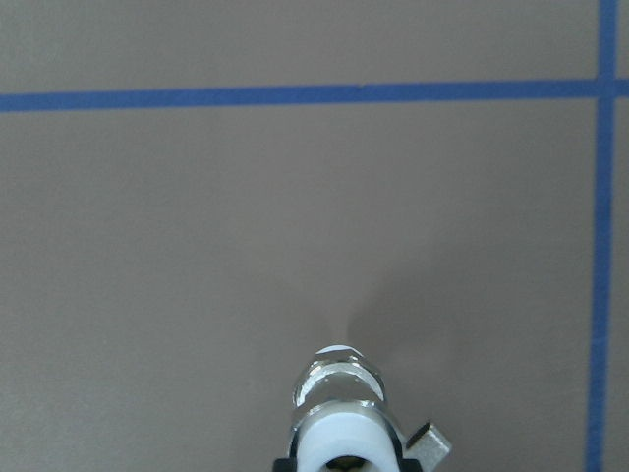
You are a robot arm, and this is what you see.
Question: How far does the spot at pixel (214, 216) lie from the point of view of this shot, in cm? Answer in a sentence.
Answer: Relative to the camera, the spot at pixel (214, 216) sits at a depth of 26 cm.

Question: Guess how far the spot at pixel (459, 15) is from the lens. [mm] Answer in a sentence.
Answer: Along the camera's viewing axis, the spot at pixel (459, 15) is 247 mm out.

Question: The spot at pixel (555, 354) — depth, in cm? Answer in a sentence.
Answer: Relative to the camera, the spot at pixel (555, 354) sits at a depth of 26 cm.

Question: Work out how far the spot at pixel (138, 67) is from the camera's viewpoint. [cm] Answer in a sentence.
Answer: The range from the camera to the spot at pixel (138, 67) is 25 cm.

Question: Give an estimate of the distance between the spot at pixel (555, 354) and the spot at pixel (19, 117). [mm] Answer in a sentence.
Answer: distance from the spot at pixel (555, 354) to the spot at pixel (19, 117) is roughly 332 mm

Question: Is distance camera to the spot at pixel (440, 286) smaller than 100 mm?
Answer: No

